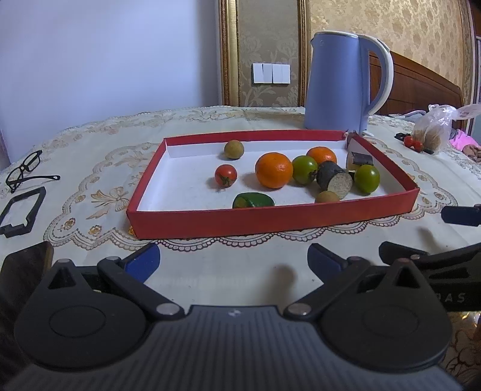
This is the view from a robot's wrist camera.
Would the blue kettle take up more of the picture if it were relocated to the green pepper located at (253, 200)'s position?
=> yes
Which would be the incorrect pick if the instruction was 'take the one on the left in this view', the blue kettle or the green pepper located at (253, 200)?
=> the blue kettle
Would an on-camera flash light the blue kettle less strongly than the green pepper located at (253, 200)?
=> yes
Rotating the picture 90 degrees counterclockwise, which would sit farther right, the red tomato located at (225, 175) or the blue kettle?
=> the red tomato
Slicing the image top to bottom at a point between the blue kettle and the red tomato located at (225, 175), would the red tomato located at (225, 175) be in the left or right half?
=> left
